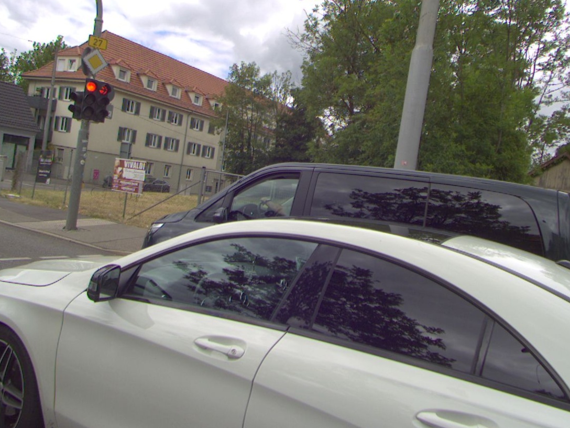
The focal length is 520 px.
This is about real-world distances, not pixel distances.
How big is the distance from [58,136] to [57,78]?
5.33 m

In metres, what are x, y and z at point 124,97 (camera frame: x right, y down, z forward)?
(-16.05, -11.19, 51.21)

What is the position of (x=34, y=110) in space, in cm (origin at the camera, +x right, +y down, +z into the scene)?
(-2536, -1002, 5163)

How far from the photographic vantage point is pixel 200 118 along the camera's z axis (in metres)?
61.8

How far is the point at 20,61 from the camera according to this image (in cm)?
5769

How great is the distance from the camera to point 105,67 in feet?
37.0

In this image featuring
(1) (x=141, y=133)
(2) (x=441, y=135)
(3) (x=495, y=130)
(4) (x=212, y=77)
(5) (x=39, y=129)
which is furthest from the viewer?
(4) (x=212, y=77)

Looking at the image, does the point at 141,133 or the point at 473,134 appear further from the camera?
the point at 141,133

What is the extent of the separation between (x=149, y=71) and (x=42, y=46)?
54.5ft

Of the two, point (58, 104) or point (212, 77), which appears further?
point (212, 77)

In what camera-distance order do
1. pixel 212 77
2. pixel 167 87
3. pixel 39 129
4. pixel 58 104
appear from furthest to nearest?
pixel 212 77 → pixel 167 87 → pixel 58 104 → pixel 39 129

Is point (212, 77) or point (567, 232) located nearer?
point (567, 232)

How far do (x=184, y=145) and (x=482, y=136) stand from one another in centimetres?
5083

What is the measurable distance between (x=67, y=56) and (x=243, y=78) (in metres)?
19.3

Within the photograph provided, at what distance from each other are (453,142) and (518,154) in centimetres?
325

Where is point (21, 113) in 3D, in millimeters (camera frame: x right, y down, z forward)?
(-22513, -8227, 43556)

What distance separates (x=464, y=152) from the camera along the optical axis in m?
11.5

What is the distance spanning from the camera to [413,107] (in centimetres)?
945

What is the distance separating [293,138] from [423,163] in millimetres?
35660

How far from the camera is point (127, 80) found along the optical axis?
5178cm

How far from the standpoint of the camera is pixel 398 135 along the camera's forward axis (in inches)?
438

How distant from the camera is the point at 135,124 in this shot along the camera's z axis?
53011mm

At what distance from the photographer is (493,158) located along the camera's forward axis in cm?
1175
